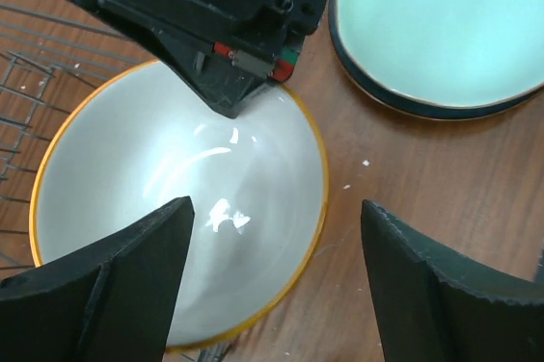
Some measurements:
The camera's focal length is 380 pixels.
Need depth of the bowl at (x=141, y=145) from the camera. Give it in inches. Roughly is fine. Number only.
7
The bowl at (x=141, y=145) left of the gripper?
yes
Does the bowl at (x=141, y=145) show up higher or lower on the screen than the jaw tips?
higher
